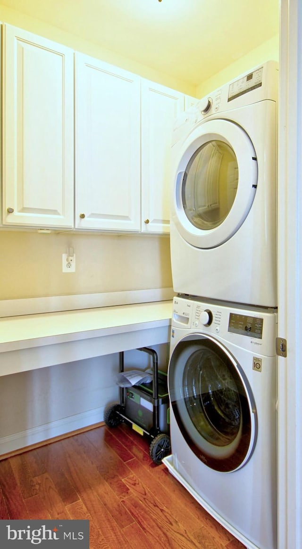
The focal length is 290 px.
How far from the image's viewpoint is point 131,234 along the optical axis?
201cm

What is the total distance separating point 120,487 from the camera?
4.77ft

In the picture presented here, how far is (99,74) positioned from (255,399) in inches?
69.7

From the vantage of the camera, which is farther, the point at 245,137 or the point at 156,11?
the point at 156,11

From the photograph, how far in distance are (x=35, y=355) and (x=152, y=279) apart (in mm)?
1130

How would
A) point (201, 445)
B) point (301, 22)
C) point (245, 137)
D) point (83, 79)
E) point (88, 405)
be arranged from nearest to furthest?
point (301, 22), point (245, 137), point (201, 445), point (83, 79), point (88, 405)

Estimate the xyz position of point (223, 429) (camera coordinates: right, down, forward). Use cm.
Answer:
(30, 64, 121)

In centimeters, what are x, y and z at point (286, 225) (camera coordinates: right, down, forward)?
(42, -15, 91)

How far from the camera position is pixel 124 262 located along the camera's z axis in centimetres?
208

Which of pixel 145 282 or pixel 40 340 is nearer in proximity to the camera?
pixel 40 340

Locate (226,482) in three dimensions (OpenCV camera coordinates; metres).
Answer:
(0.30, 0.83, 1.17)

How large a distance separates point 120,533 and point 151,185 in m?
1.74

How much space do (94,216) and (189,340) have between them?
84 centimetres

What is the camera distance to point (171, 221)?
1503 millimetres

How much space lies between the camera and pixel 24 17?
1670 mm

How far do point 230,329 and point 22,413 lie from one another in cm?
137

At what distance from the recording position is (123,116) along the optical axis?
5.58ft

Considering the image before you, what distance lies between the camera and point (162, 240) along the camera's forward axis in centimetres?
226

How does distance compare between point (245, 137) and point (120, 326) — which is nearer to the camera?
point (245, 137)

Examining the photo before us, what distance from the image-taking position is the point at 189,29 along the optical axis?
179 centimetres

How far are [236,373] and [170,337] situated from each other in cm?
63

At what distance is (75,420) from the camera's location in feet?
6.31

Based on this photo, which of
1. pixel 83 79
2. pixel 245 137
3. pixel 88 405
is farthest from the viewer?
pixel 88 405
